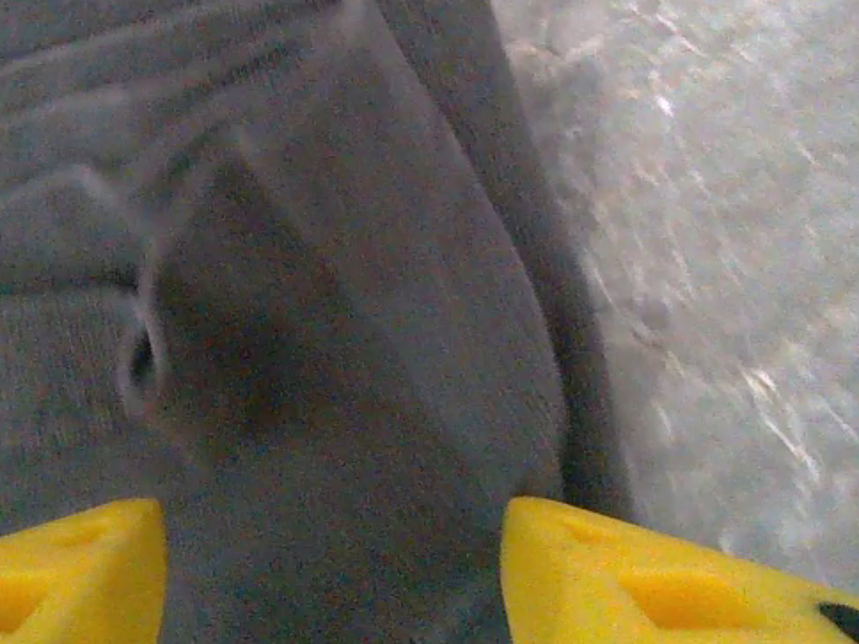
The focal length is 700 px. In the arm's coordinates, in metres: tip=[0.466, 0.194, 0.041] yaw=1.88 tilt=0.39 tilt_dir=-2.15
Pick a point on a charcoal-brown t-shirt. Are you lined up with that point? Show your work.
Charcoal-brown t-shirt: pixel (22, 366)
Going straight down, the gripper lands at: (358, 483)
Error right in the image: about -0.051 m
Error up in the image: about 0.018 m
Image right, in the arm's axes = (cos(yaw), sin(yaw)) = (cos(1.88), sin(1.88)) = (-0.304, 0.953)
Image up, in the arm's axes = (-sin(yaw), cos(yaw)) = (-0.953, -0.304)
Move = error right * image right + error up * image up = -0.051 * (-0.304, 0.953) + 0.018 * (-0.953, -0.304) = (-0.002, -0.054) m
Target = tip + move = (0.466, 0.194) + (-0.002, -0.054) = (0.464, 0.140) m
Length of the move = sqrt((-0.002)^2 + (-0.054)^2) = 0.054 m
Lined up (within 0.02 m)? 0.054 >= 0.02, so no
